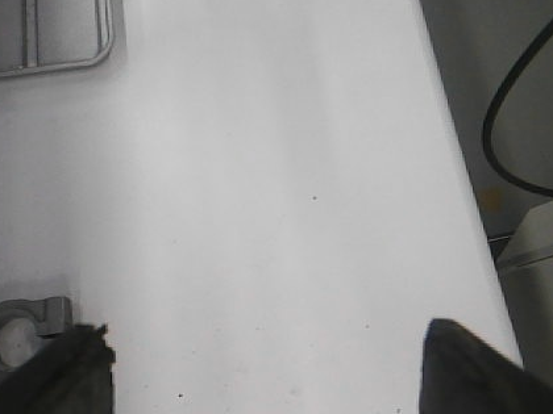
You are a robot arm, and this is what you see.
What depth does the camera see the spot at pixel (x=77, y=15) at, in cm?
Roughly 38.4 cm.
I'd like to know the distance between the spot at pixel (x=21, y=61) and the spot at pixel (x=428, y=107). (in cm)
Straight line: 23.4 cm.
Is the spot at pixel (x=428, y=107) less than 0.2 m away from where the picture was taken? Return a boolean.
False
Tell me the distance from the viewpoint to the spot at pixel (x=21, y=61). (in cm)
The camera is 37.3 cm from the spot at pixel (x=21, y=61).
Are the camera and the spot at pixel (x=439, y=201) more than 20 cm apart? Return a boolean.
True
